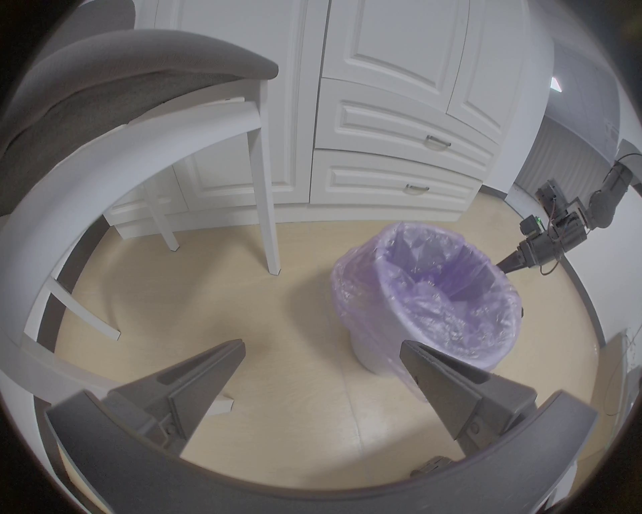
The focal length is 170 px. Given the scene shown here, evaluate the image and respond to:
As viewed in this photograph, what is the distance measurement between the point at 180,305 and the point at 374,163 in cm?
68.0

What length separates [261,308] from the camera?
392 mm

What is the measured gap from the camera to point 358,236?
0.603 metres

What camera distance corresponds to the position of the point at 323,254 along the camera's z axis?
1.736ft

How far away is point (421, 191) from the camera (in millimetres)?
590

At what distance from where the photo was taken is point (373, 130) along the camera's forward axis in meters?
0.401

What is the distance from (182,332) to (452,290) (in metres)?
0.580

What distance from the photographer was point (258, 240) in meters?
0.543

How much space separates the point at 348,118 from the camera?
0.369 meters

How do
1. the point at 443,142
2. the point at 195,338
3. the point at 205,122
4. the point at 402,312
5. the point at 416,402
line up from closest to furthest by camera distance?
the point at 205,122
the point at 402,312
the point at 416,402
the point at 195,338
the point at 443,142

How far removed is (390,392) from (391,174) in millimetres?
611

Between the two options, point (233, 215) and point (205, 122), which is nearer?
point (205, 122)

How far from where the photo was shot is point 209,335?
0.330 m

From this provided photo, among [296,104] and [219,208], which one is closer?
[296,104]

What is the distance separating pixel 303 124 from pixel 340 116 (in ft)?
0.318

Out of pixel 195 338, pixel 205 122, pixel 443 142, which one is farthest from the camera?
pixel 443 142

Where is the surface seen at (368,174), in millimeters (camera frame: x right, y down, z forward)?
(154, -266, 512)

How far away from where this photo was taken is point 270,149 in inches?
15.91

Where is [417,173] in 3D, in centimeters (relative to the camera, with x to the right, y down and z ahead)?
(34.0, -29.6, 52.5)

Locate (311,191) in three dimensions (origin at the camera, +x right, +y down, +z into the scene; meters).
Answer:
(-0.030, -0.208, 0.526)

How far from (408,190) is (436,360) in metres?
0.656

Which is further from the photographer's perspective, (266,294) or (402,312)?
(266,294)

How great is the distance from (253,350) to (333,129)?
0.562 m
